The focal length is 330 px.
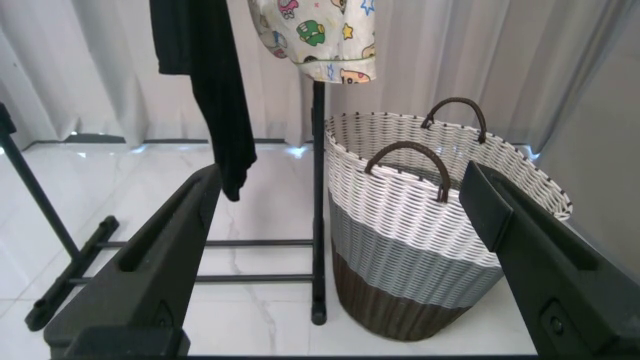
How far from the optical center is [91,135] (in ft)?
5.387

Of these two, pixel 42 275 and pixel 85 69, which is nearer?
pixel 42 275

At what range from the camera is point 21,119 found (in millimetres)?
1560

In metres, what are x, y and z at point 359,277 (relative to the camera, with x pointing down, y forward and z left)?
(0.226, 0.756, -0.096)

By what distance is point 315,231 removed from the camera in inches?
37.21

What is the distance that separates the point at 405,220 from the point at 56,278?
975 millimetres

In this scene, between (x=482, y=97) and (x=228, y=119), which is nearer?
(x=228, y=119)

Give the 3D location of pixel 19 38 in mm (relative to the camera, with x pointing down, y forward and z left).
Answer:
(-616, 1390, 1297)

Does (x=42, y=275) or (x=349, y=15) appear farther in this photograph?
(x=42, y=275)

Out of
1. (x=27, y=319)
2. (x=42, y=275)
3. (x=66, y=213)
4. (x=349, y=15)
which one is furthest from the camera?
(x=66, y=213)

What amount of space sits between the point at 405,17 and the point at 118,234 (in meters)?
1.381

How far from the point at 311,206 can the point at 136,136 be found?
0.983 metres

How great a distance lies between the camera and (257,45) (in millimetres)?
1442

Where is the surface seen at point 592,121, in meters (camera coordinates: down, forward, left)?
(-0.209, 1.135, -0.972)

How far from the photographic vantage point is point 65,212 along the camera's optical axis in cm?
120.1

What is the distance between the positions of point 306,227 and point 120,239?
2.076ft

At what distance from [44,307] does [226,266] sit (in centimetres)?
46.7

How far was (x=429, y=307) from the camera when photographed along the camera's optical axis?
0.701 meters

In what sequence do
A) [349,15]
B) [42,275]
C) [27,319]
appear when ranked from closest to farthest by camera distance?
1. [349,15]
2. [27,319]
3. [42,275]

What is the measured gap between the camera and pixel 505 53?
4.729 ft

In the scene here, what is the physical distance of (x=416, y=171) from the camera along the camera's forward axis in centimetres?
88.5

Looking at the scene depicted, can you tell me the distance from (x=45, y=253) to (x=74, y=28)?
0.969m

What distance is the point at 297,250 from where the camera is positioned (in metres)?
1.072
